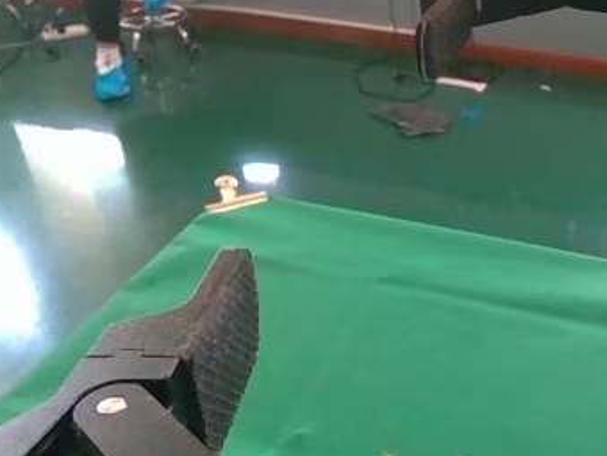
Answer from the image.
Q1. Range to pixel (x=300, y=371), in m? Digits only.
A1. 0.718

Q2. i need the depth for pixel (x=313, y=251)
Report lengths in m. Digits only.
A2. 0.864

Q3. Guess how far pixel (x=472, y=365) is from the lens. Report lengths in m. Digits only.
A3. 0.699

